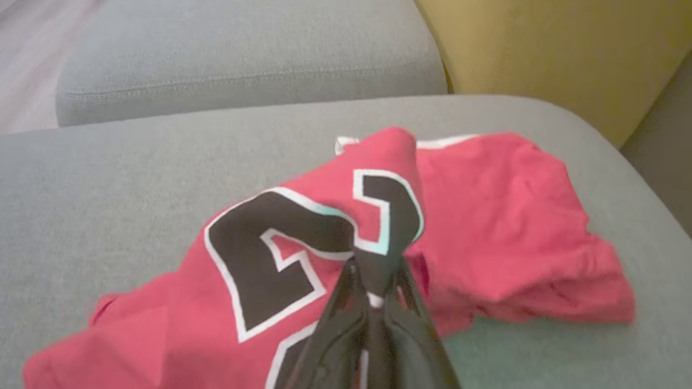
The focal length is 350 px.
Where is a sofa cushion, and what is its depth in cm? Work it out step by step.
Location: (232, 28)
Endpoints: (82, 40), (418, 12)
Size in the image = √((418 - 82)² + (40 - 12)²) = 337 px
Physical size ≈ 49.2 cm
Depth = focal length · physical size / size in the image = 350 · 49.2 / 337 = 51.1 cm
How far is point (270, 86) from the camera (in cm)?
45.4
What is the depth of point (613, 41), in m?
0.42
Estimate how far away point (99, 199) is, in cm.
25.3
